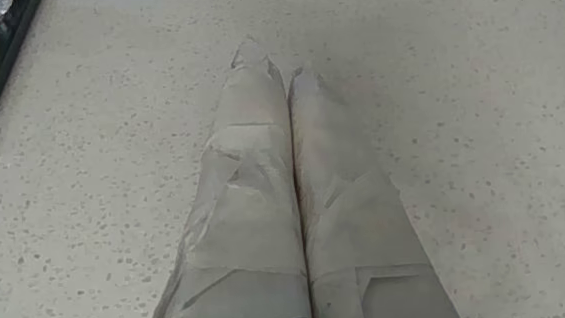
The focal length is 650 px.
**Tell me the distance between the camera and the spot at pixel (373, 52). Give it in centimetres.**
48.6

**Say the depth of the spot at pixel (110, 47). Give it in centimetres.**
49.5

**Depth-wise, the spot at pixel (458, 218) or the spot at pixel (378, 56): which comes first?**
spot at pixel (458, 218)

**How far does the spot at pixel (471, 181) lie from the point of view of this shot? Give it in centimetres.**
39.4

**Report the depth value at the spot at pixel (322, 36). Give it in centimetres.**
50.3

